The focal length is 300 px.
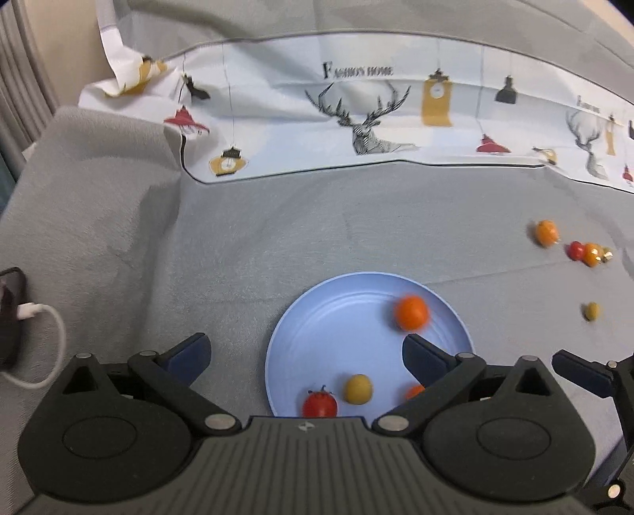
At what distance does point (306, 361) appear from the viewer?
261 mm

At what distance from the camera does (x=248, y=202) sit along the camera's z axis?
390mm

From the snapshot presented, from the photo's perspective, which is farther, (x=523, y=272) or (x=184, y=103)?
(x=184, y=103)

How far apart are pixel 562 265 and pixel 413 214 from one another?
9.91 inches

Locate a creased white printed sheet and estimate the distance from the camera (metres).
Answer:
[377, 118], 0.482 metres

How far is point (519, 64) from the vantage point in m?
0.365

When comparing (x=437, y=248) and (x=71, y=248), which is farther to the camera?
(x=437, y=248)

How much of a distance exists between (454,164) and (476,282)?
0.223 m

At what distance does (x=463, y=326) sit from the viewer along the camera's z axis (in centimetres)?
25.5

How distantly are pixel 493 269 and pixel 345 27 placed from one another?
427mm

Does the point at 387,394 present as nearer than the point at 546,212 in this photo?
Yes

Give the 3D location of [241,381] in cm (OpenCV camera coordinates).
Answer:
(-6.3, 10.8, 25.4)

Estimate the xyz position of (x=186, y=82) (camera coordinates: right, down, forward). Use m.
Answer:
(-0.192, -0.287, 0.369)

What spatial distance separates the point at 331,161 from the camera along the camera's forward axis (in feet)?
1.432

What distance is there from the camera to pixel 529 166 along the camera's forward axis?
415 mm

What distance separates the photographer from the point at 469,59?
382 millimetres

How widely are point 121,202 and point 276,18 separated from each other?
362 mm

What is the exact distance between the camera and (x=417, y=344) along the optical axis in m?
0.125
